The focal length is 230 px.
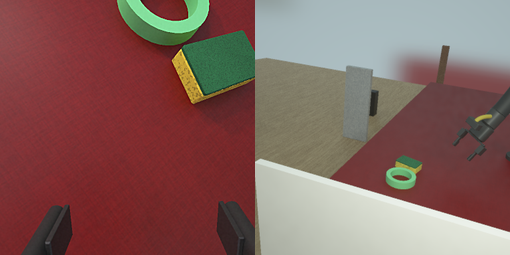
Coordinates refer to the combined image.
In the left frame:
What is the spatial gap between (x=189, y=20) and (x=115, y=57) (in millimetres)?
93

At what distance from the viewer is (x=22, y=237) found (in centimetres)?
18.9

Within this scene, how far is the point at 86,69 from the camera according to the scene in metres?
0.23

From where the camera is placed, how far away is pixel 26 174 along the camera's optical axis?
200 millimetres

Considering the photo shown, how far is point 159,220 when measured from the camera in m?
0.21

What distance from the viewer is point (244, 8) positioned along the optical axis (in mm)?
305

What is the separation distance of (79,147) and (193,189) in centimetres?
12.0

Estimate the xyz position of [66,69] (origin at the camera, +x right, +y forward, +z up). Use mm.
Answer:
(-60, 228, 57)

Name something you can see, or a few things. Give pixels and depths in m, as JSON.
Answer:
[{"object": "sponge", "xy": [217, 65], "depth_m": 0.232}]

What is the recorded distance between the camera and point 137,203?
213 mm

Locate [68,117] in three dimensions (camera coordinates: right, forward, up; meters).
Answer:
(-0.055, 0.218, 0.009)

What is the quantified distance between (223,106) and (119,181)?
0.484ft

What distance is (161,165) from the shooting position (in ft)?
0.74

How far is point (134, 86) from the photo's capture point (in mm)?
240
